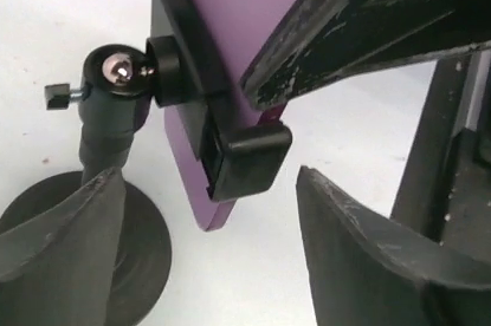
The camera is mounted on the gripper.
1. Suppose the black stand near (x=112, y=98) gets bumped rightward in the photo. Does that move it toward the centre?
Yes
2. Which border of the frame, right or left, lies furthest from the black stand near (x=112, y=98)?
Right
